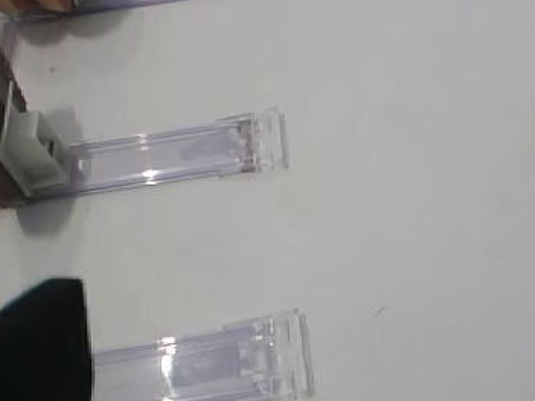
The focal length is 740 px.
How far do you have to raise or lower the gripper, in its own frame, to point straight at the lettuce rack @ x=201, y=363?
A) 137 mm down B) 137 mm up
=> A)
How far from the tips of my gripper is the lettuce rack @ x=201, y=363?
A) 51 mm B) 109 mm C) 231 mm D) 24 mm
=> C)
